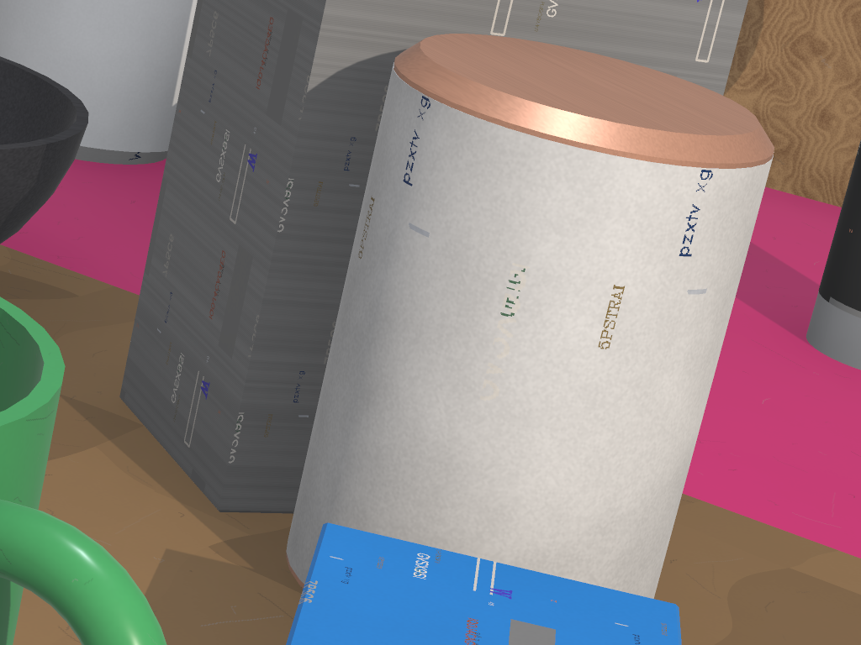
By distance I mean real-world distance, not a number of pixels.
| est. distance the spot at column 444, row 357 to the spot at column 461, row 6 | 3.4 inches |
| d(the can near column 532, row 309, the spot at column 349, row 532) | 2.0 inches |
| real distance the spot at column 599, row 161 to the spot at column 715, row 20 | 4.1 inches |
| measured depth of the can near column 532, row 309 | 17.4 inches |
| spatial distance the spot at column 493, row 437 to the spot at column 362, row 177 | 3.0 inches |
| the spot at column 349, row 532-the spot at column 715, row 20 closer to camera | the spot at column 349, row 532 |
